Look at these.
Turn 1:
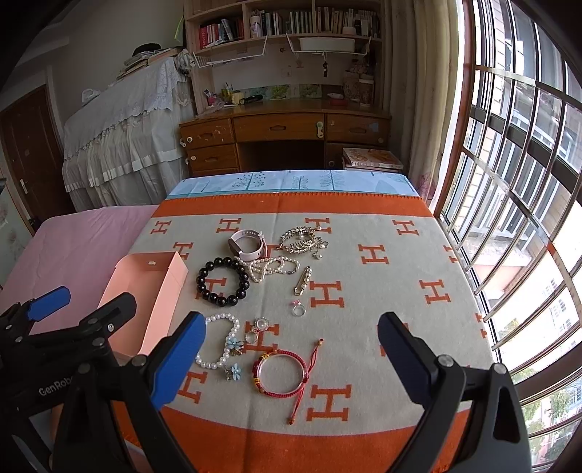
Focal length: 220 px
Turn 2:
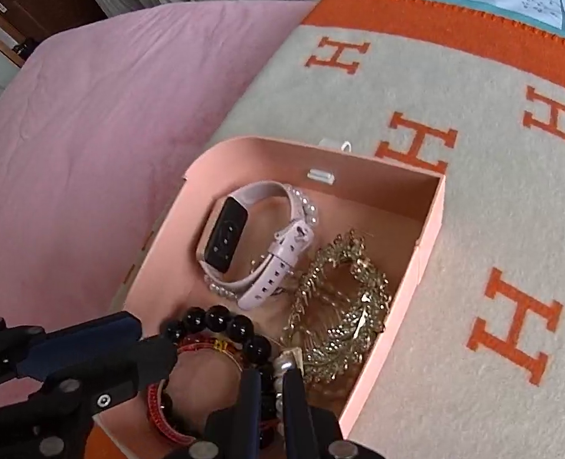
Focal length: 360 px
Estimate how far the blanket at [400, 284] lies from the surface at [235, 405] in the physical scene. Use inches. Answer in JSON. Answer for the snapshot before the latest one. {"value_in": 11.0}
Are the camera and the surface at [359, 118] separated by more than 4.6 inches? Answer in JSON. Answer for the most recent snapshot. {"value": true}
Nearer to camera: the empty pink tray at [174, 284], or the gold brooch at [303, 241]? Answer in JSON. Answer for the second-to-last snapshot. {"value": "empty pink tray"}
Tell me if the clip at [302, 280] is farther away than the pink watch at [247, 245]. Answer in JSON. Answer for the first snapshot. {"value": false}
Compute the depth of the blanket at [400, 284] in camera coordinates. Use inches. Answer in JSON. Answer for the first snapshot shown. {"value_in": 12.0}
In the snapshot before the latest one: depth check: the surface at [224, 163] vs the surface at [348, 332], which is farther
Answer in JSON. {"value": "surface at [224, 163]"}
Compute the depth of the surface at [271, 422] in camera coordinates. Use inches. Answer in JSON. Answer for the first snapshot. {"value_in": 7.5}
